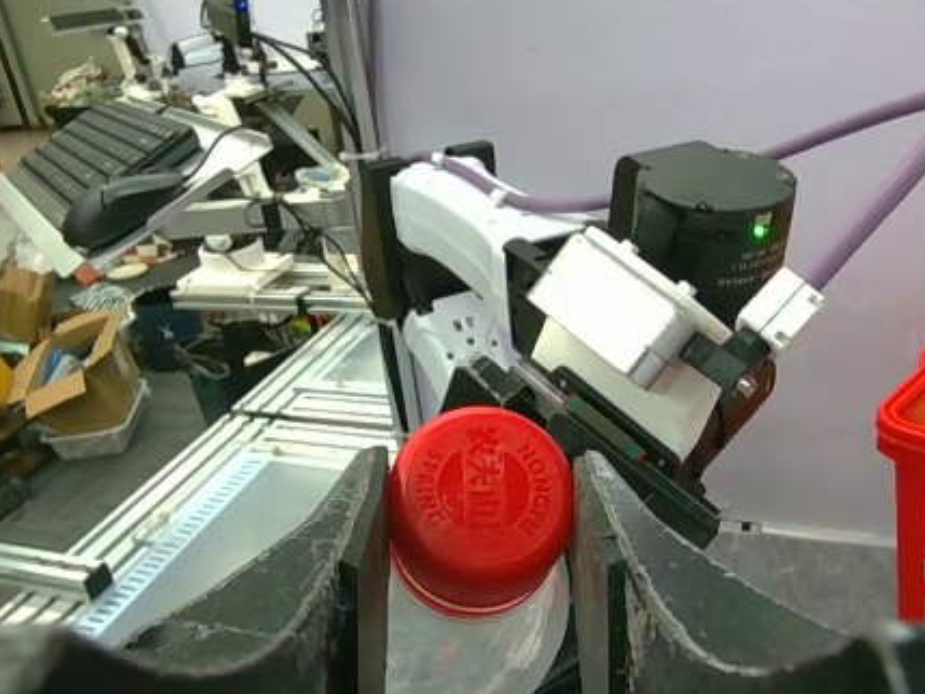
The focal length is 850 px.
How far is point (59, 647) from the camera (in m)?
0.039
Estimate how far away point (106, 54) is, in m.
4.764
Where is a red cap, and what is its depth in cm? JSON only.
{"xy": [484, 479], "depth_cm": 13.7}
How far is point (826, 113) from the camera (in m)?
0.697
